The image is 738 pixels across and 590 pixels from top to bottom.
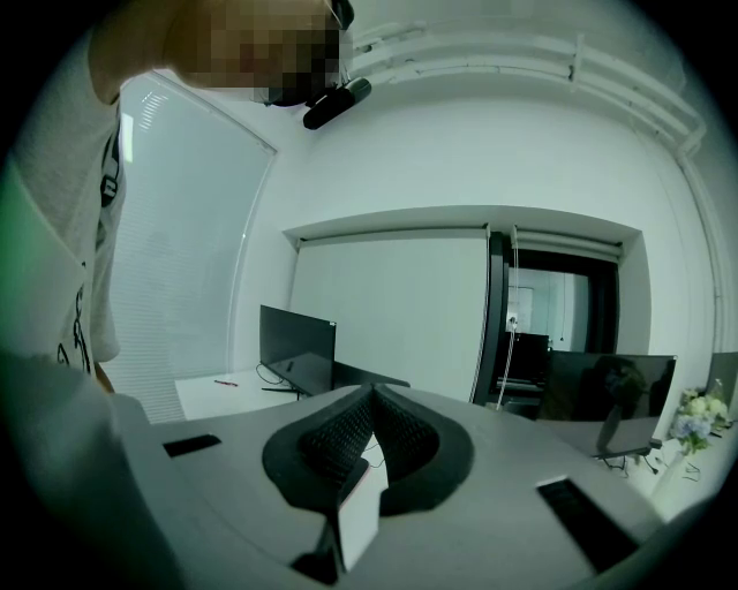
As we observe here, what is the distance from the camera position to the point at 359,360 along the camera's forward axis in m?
1.00

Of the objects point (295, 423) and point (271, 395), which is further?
point (271, 395)

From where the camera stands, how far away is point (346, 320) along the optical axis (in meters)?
1.08

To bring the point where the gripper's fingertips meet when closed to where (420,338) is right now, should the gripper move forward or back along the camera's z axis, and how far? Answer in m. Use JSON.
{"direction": "forward", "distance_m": 0.763}

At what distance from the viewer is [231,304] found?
3.305ft

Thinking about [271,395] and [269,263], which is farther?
[269,263]

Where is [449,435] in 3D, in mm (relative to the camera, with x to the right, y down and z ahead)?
(30, 52, 51)

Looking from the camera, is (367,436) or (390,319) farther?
(390,319)

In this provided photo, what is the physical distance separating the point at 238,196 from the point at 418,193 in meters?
1.18

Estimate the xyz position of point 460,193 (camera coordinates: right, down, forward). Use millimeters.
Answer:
(445, -503, 721)

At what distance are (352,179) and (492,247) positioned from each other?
0.97 metres

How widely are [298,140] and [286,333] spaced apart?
1682 mm

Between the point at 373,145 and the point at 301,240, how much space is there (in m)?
0.94

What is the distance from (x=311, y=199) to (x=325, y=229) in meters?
0.28

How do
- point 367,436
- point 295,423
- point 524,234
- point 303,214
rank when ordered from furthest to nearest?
point 303,214 → point 524,234 → point 367,436 → point 295,423

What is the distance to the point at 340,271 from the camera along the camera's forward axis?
114.8cm

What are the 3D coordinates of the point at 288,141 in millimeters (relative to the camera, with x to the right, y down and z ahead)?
(-705, -1352, 1138)

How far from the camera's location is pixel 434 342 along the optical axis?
0.84 m

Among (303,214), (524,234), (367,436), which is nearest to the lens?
(367,436)

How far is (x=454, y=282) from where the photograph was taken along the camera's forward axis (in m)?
0.83

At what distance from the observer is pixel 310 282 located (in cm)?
126.0

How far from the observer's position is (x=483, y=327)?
74.4cm

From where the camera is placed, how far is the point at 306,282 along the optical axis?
1.28 meters

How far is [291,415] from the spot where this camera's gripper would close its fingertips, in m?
0.05

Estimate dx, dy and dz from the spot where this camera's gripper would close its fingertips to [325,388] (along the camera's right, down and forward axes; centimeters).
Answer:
(-17.6, 33.7, 55.6)

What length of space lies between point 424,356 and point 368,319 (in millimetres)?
378

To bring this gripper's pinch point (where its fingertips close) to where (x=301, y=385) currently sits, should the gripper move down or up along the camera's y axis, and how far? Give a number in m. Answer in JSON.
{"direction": "down", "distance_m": 0.380}
